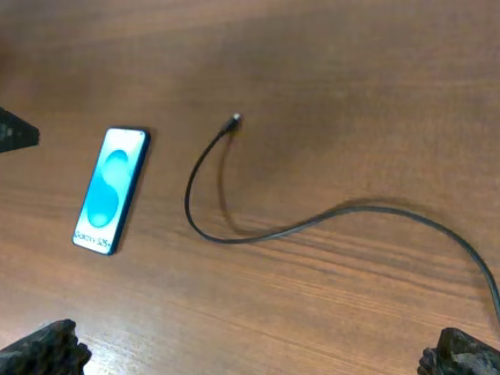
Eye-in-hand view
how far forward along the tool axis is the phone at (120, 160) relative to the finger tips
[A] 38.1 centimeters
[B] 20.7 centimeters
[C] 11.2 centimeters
A
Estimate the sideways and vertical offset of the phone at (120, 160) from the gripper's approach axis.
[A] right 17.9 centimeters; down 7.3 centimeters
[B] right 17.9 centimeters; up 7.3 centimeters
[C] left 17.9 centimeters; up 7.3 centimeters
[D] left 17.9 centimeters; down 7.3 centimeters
D
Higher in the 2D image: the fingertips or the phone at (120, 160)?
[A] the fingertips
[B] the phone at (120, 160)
B
